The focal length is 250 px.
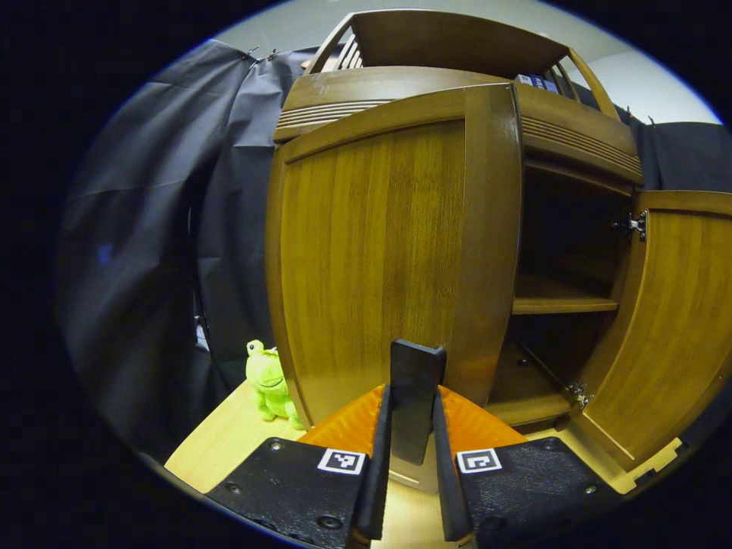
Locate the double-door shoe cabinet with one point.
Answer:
(457, 76)

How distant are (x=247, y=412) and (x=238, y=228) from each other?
539 mm

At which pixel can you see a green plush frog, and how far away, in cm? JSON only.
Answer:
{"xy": [268, 381], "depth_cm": 39.2}

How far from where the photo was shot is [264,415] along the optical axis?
1.341 feet

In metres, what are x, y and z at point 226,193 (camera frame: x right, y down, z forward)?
(-0.417, -0.259, 0.590)

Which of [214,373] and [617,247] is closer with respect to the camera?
[617,247]

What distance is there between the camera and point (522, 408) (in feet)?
0.97

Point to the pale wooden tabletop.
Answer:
[223, 450]

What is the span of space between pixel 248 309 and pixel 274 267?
0.51 metres

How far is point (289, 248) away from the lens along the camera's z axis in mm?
237

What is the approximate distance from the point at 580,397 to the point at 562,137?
45.4 centimetres

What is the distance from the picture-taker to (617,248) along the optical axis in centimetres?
22.8

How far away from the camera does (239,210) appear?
617 millimetres

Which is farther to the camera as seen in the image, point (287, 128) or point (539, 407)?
point (539, 407)

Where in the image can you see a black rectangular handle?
[415,396]

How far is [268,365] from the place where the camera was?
1.330ft

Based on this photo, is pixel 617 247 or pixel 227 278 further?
pixel 227 278

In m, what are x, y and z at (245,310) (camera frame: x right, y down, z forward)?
(-0.368, 0.120, 0.673)

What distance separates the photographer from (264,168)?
61.3cm

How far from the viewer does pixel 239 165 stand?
587 mm

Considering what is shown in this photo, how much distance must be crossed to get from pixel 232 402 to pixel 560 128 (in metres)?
0.82
